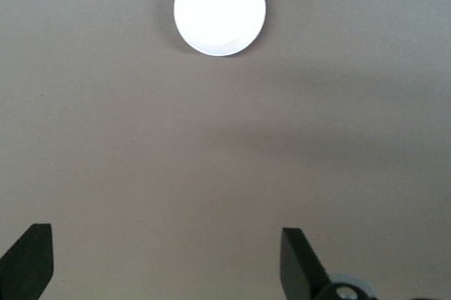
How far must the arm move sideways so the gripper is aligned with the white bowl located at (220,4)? Right by 5.0 cm.
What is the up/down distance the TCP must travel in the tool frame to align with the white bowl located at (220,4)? Up by 16.6 cm.
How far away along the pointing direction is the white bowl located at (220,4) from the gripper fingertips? Approximately 39.0 cm.
